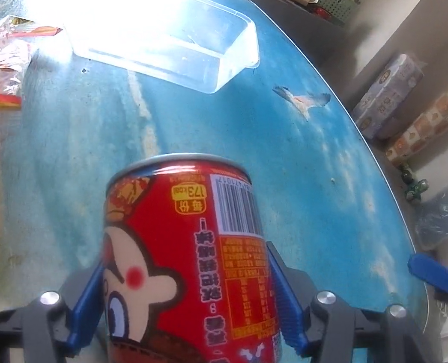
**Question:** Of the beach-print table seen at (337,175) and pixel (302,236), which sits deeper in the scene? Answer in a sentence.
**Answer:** I'd go with the beach-print table seen at (337,175).

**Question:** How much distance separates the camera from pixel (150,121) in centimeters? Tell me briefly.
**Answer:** Close to 16.8 centimetres.

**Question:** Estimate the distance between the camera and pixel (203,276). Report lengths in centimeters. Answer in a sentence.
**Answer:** That's 7.3 centimetres.

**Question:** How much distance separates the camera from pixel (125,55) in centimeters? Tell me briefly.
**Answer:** Depth: 19.2 centimetres.

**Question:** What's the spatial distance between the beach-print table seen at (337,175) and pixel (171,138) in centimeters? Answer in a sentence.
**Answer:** It comes to 15.5 centimetres.

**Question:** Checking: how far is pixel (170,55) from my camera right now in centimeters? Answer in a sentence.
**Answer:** I'd say 21.4 centimetres.

